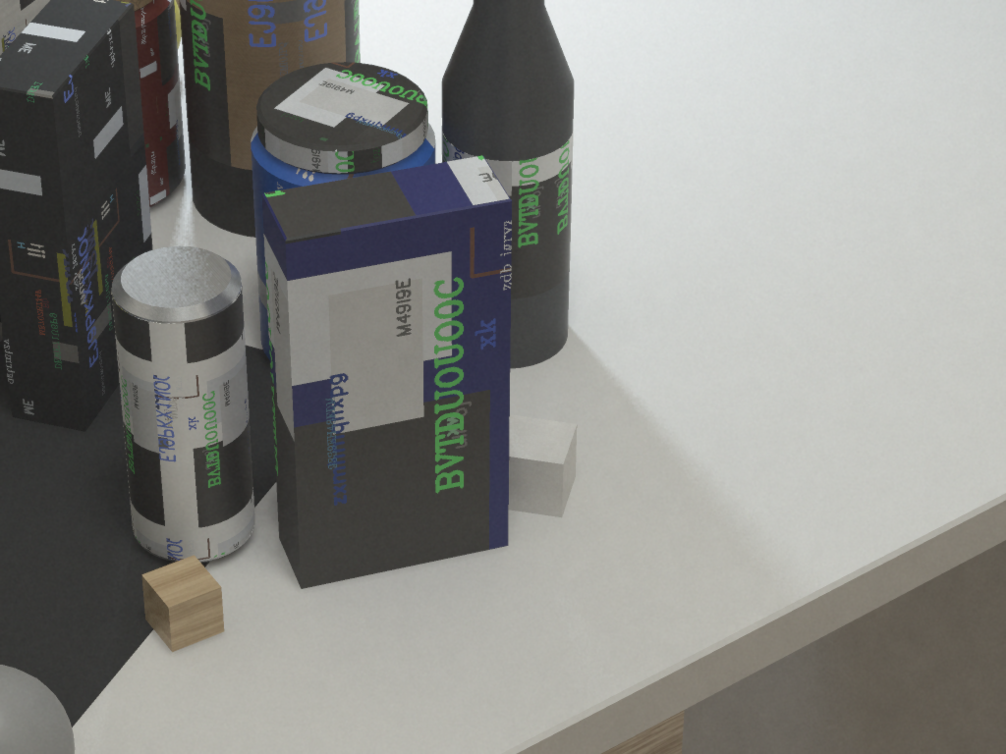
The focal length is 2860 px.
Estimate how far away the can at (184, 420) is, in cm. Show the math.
Actual size ≈ 13.5 cm
Endpoints: (174, 246), (192, 555)
Size in pixels = √((192 − 174)² + (555 − 246)²) = 310 px
Distance from the camera = focal length × actual size ÷ size in pixels = 2860 × 13.5 ÷ 310 = 124.5 cm
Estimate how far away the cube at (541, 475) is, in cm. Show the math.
Actual size ≈ 4.2 cm
Endpoints: (540, 514), (543, 420)
Size in pixels = √((543 − 540)² + (514 − 420)²) = 94 px
Distance from the camera = focal length × actual size ÷ size in pixels = 2860 × 4.2 ÷ 94 = 127.8 cm
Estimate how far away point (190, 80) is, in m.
1.409
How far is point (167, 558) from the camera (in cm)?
122.4
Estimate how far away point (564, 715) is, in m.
1.156
